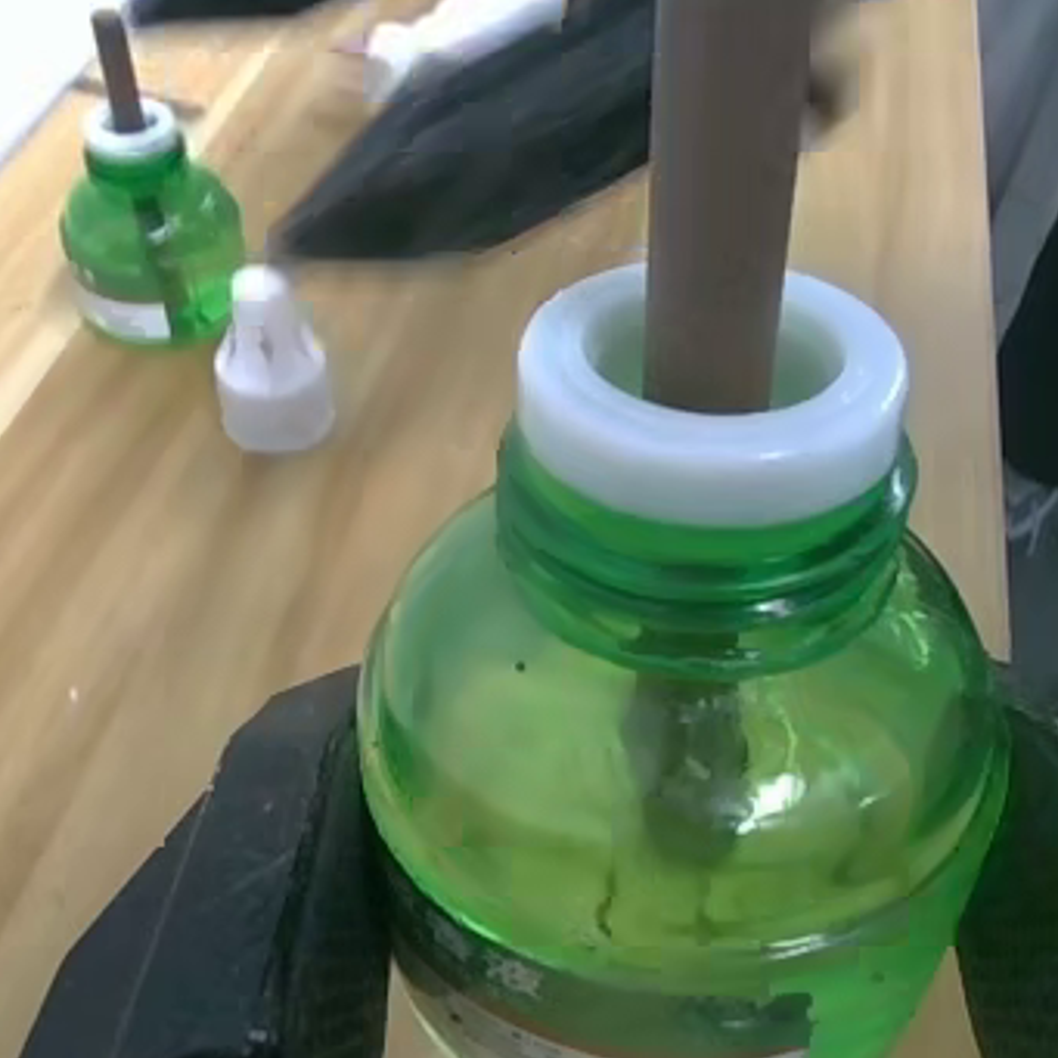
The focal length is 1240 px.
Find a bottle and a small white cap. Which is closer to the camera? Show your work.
Bottle: at (681, 721), depth ~ 6.8 cm
Small white cap: at (274, 395), depth ~ 28.8 cm
Compare the depths: 6.8 < 28.8
Closer to the camera: bottle
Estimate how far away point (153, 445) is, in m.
0.30
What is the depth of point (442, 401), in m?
0.31
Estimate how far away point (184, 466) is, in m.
0.29
